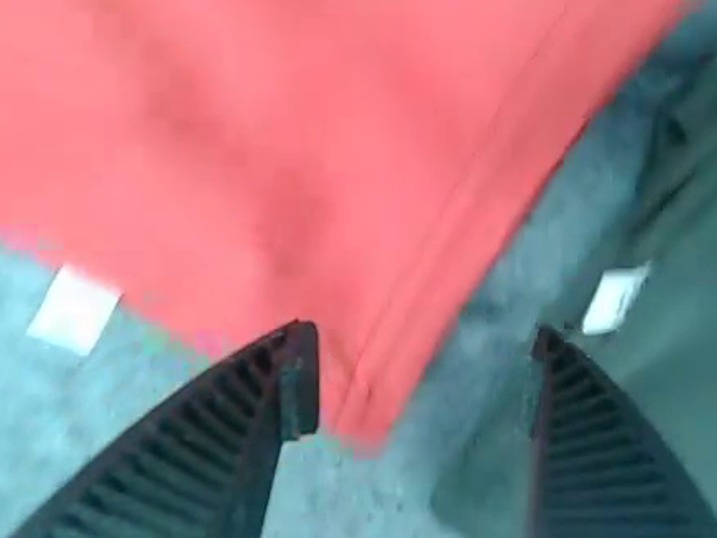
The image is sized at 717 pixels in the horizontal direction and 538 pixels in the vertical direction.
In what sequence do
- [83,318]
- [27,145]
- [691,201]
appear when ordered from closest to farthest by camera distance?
1. [691,201]
2. [27,145]
3. [83,318]

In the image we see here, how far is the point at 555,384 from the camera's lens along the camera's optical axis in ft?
0.370

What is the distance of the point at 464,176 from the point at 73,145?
94 millimetres

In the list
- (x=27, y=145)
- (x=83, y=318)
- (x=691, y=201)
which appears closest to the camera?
(x=691, y=201)

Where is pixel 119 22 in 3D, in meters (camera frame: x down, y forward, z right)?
(-0.055, 0.163, -0.053)

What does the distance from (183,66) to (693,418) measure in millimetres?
148

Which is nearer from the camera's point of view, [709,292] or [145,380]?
[709,292]

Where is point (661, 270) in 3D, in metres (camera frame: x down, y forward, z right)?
(0.000, 0.158, 0.065)

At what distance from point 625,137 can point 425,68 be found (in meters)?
0.052

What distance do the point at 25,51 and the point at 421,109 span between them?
0.091 m

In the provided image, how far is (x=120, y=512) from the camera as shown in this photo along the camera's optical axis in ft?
0.285

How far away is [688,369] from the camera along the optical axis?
6.78 inches

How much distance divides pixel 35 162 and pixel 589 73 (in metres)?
0.133

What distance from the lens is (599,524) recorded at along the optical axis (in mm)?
86

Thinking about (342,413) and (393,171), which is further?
(342,413)

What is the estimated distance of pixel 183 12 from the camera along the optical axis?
0.531ft

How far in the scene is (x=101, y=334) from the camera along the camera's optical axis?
0.200 metres

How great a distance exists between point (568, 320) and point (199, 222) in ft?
0.305

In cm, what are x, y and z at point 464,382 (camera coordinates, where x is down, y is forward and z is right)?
(3.2, 20.8, 3.0)

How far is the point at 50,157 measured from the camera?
17.8cm

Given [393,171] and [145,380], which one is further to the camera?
[145,380]

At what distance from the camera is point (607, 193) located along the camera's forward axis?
0.183 metres

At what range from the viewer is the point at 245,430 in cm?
10.4
